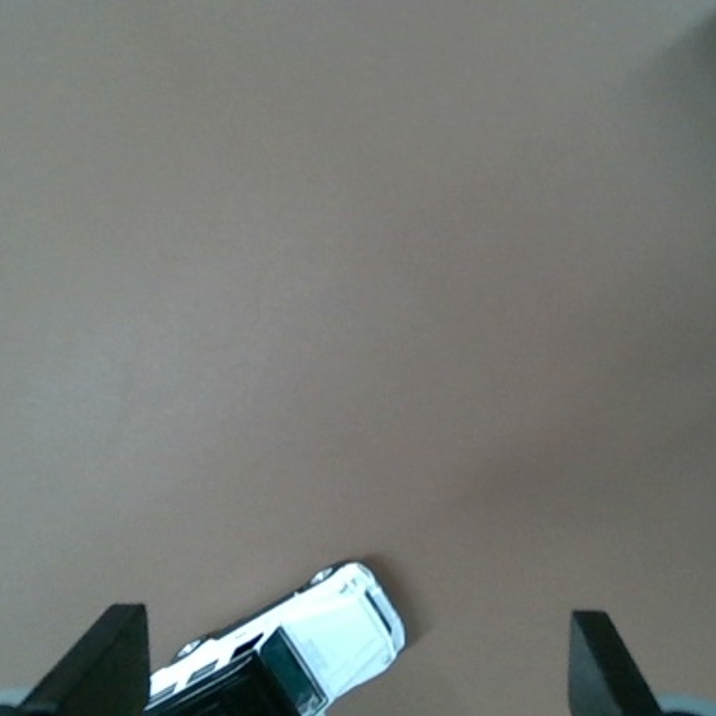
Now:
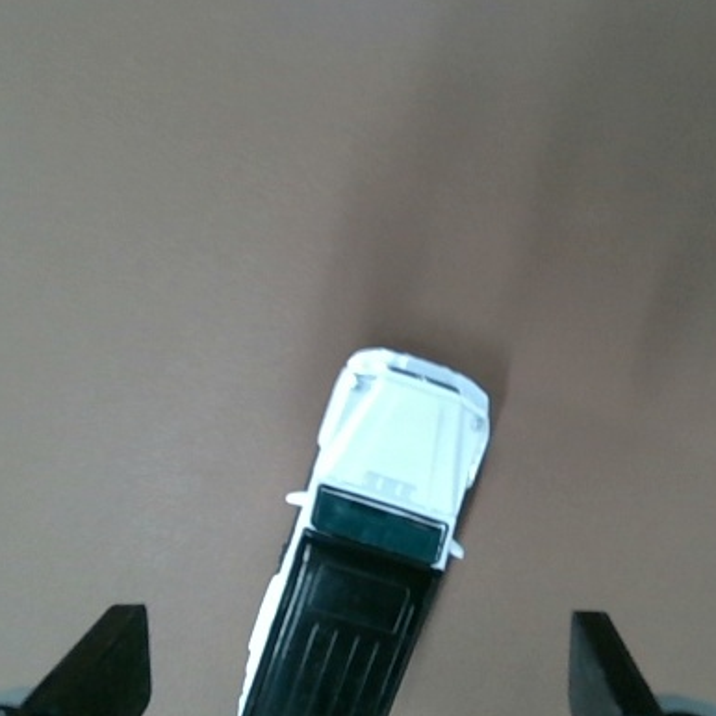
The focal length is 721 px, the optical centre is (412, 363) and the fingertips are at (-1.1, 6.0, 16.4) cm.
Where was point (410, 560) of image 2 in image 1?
[292, 708]
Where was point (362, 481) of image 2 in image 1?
[303, 641]
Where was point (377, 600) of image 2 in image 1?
out of view
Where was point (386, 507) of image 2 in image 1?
[304, 665]
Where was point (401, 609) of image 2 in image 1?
out of view
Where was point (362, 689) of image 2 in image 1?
out of view
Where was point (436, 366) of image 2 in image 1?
[390, 607]
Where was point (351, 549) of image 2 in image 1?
[268, 678]
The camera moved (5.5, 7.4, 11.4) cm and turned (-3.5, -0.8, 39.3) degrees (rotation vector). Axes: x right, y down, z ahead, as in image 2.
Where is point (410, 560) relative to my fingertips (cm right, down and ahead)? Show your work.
In image 1: (292, 708)
Lens distortion: small
Corrected for the turn = (292, 708) rotated by (3.5, 0.8, -39.3) degrees = (529, 653)
Parallax in x = 529 − 410 = 119 px
Pixels from centre = 529 − 412 = 117 px
Depth = (focal length × move right − pixels from centre × move ahead) / parallax = (721 × 5.5 − 117 × 11.4) / 119 = (3965.5 − 1333.8) / 119 = 2631.7 / 119 = 22.1 cm
Right of the camera = (x − centre x) × depth / focal length = (410 − 412) × 22.1 / 721 = -0.1 cm
Down from the camera = (y − centre y) × depth / focal length = (560 − 363) × 22.1 / 721 = 6.0 cm
From the fingertips = (right, down, depth) − fingertips = (-0.1, 6.0, 22.1) − (-1.1, 6.0, 16.4) = (1.0, 0.0, 5.7) cm
Would the fingertips close on that exact spot? no
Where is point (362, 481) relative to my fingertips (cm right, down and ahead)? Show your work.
In image 1: (303, 641)
Lens distortion: small
Corrected for the turn = (303, 641) rotated by (3.5, 0.8, -39.3) degrees = (497, 597)
Parallax in x = 497 − 362 = 135 px
Pixels from centre = 497 − 412 = 85 px
Depth = (focal length × move right − pixels from centre × move ahead) / parallax = (721 × 5.5 − 85 × 11.4) / 135 = (3965.5 − 969) / 135 = 2996.5 / 135 = 22.2 cm
Right of the camera = (x − centre x) × depth / focal length = (362 − 412) × 22.2 / 721 = -1.5 cm
Down from the camera = (y − centre y) × depth / focal length = (481 − 363) × 22.2 / 721 = 3.6 cm
From the fingertips = (right, down, depth) − fingertips = (-1.5, 3.6, 22.2) − (-1.1, 6.0, 16.4) = (-0.4, -2.4, 5.8) cm
Would the fingertips close on that exact spot? no
